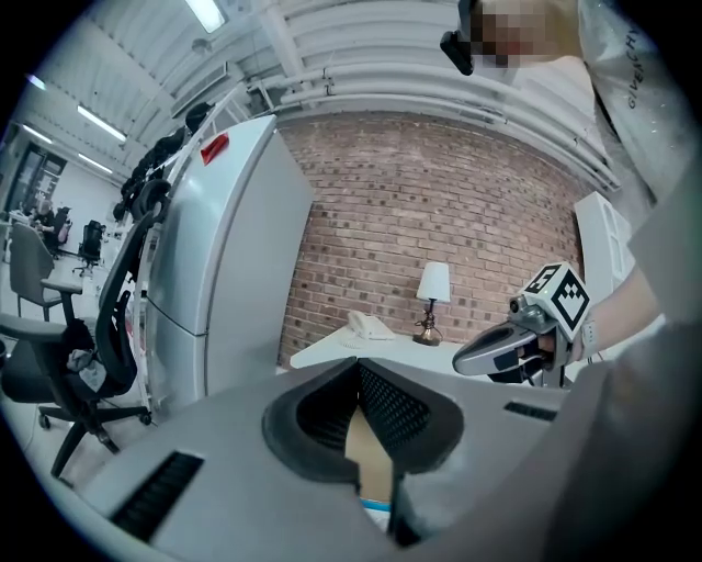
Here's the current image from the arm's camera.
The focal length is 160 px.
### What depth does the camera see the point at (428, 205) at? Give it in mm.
The depth is 912 millimeters.

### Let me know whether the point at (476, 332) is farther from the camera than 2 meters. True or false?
False.

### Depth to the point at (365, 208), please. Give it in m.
Somewhere near 0.973 meters.

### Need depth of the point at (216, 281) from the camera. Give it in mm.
Depth: 441 millimeters.

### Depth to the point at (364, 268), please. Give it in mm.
I'd say 926 millimeters.

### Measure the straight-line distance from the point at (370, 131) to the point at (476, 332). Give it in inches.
Looks like 63.2 inches.

